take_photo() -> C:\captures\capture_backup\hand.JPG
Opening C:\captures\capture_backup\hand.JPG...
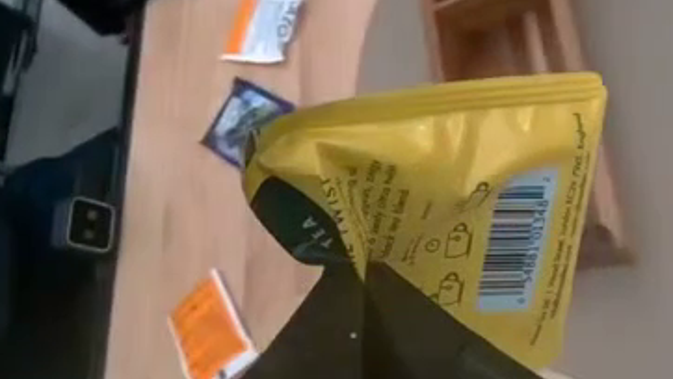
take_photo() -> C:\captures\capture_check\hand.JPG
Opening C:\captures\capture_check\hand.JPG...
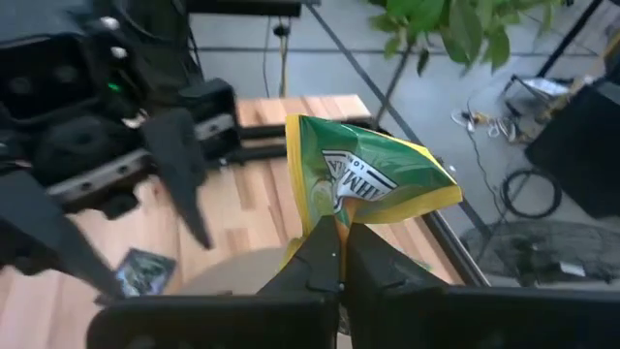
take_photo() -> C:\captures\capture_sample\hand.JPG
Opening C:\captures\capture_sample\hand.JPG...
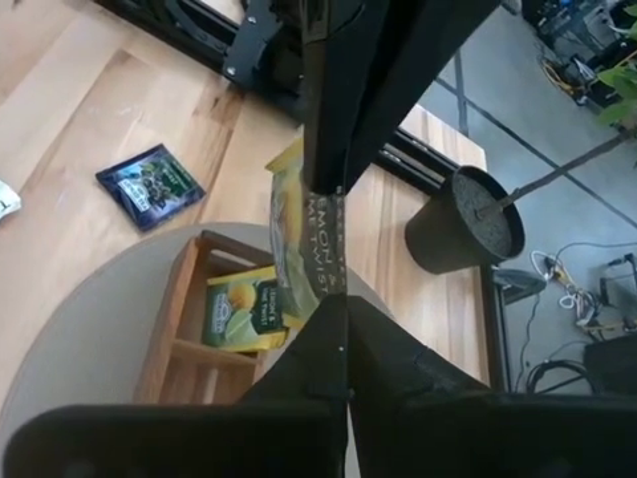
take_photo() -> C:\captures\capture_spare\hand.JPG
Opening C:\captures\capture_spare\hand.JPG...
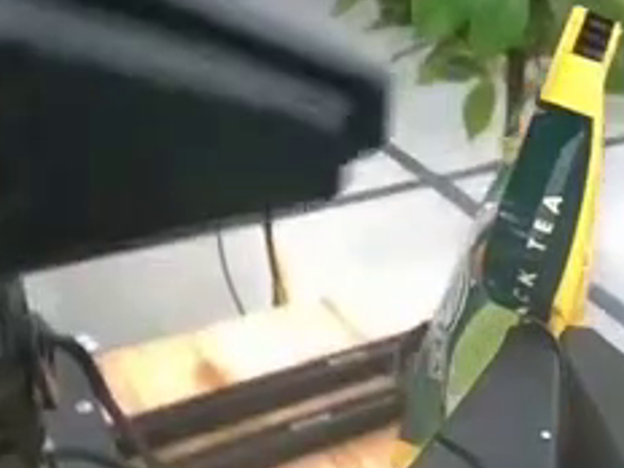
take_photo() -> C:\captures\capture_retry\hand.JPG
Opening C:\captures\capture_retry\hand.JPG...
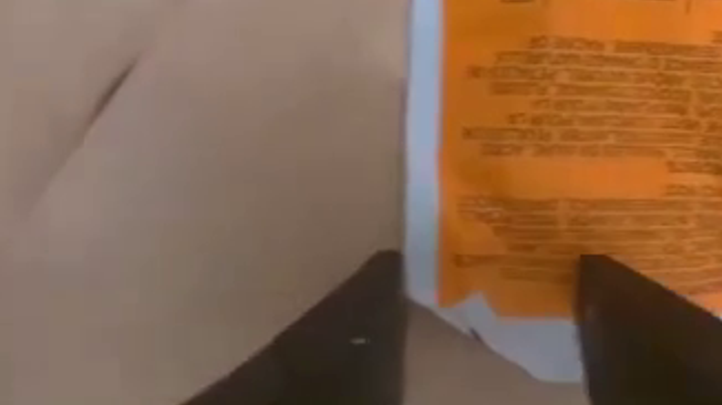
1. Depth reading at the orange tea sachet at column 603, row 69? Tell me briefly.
The camera is 9.1 cm from the orange tea sachet at column 603, row 69.
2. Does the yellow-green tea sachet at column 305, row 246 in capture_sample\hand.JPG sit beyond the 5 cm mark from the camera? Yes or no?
Yes
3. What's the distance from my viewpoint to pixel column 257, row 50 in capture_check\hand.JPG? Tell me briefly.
259.4 cm, roughly.
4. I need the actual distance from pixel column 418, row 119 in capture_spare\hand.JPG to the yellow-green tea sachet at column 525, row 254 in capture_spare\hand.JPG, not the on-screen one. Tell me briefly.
I get 363.2 cm.
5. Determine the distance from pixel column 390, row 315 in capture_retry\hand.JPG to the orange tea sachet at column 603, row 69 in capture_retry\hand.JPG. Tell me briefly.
Somewhere around 4.2 cm.
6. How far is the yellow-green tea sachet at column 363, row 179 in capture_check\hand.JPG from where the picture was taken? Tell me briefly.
Roughly 9.5 cm from the viewpoint.
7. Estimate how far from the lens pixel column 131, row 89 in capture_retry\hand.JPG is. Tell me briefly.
Around 10.2 cm.
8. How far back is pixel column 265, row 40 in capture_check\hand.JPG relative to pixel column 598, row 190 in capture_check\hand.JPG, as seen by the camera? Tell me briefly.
88.5 cm farther.
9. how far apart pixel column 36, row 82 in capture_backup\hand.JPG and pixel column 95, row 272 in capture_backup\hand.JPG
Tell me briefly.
It's about 205.4 cm.
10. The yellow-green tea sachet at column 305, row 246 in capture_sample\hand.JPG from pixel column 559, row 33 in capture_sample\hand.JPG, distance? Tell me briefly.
Somewhere around 518.2 cm.
